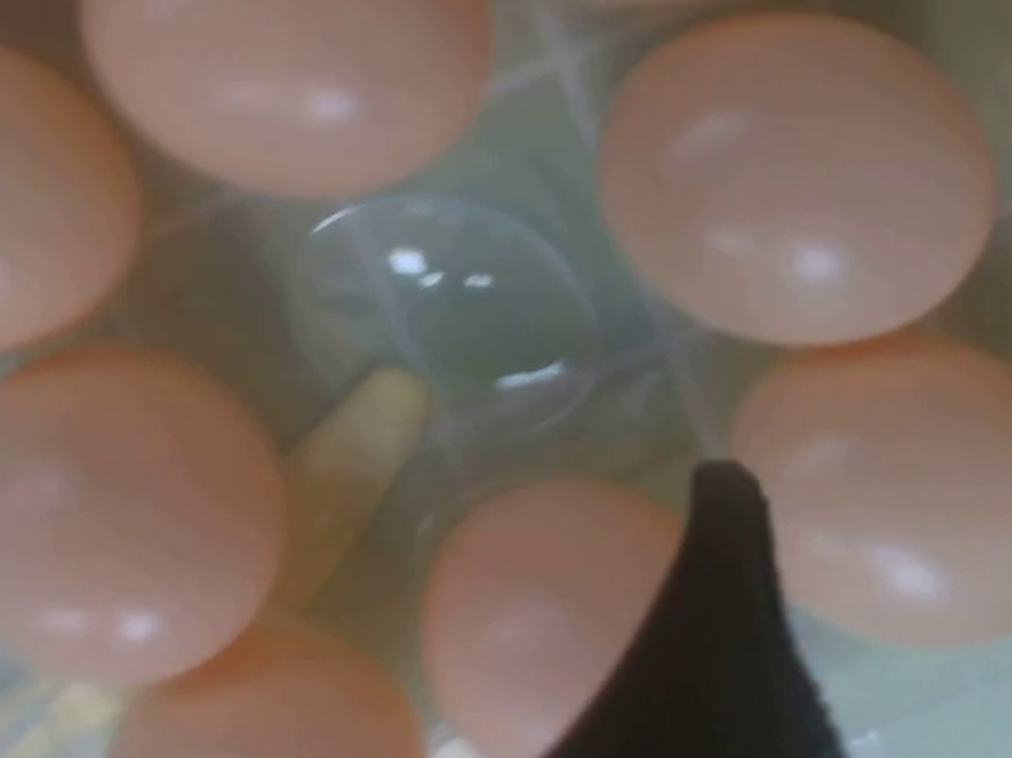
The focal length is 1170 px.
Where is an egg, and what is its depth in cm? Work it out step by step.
Pixel: (285, 24)
Endpoints: (82, 24), (486, 24)
Span in pixels = 486 - 82 = 404 px
True span: about 5.3 cm
Distance = focal length * true span / span in pixels = 1170 * 5.3 / 404 = 15.3 cm
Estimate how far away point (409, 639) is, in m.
0.20
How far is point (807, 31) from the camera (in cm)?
16.0
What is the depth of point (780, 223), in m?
0.16
